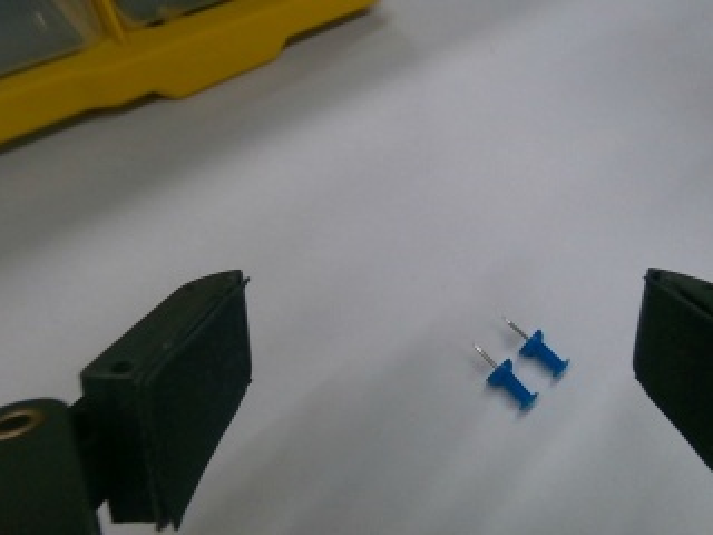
| camera-to-pixel column 145, row 94 distance | 21 centimetres |
| farther from lens, pixel column 562, row 25 or pixel column 437, row 380 | pixel column 562, row 25 |
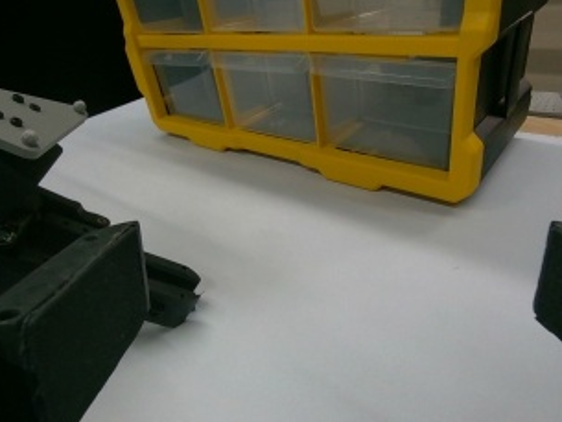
| camera-to-pixel column 402, row 367 distance | 18 centimetres |
| farther from lens, pixel column 310, row 327 or pixel column 282, row 94 | pixel column 282, row 94 |
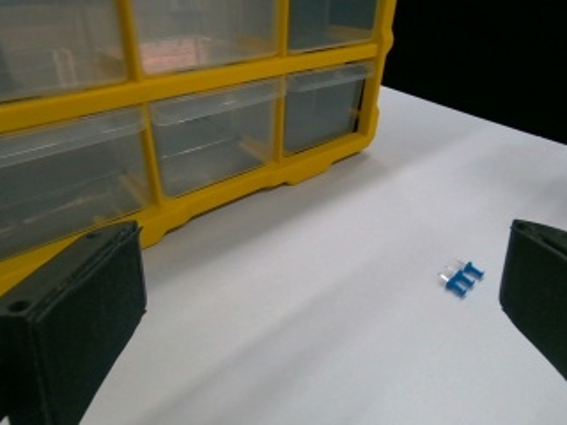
| camera-to-pixel column 314, row 376 distance | 21 centimetres |
| farther from lens, pixel column 73, row 170 or pixel column 403, row 199 | pixel column 403, row 199 |
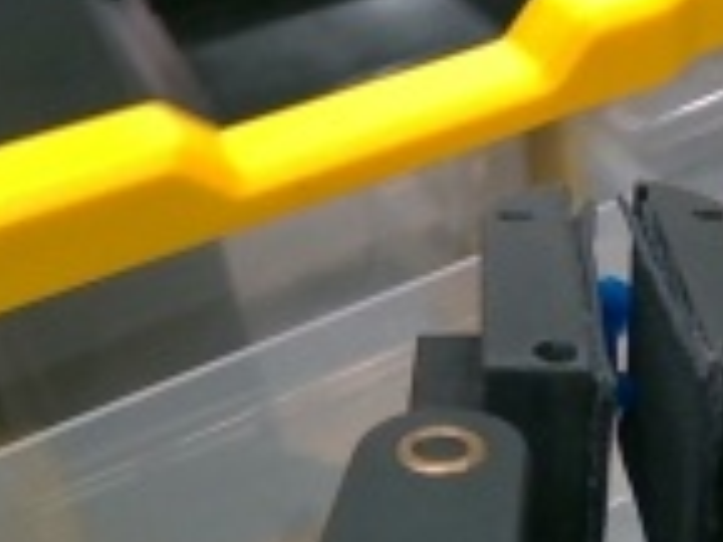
| camera-to-pixel column 369, row 328 distance | 16 centimetres |
| farther from lens, pixel column 82, row 57 or pixel column 143, row 494 | pixel column 82, row 57 |
